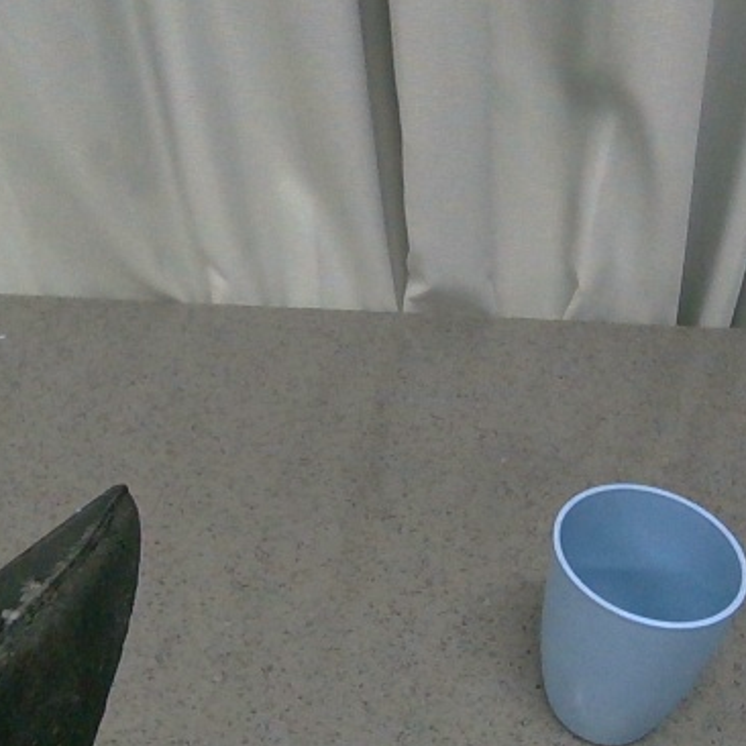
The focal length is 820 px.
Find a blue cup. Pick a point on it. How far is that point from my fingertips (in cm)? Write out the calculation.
Where the fingertips would meet: at (481, 516), depth ≈ 10.2 cm
Blue cup: at (647, 590), depth ≈ 37.7 cm
Ahead = object depth − fingertip depth = 37.7 − 10.2 = 27.5 cm
Right of the fingertips ≈ 10.5 cm
Down from the fingertips ≈ 8.4 cm
Distance = √(ahead² + right² + down²) = √(27.5² + 10.5² + 8.4²) = 30.6 cm
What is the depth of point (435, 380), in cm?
62.5
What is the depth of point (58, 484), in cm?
49.4
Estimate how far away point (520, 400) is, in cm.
60.8
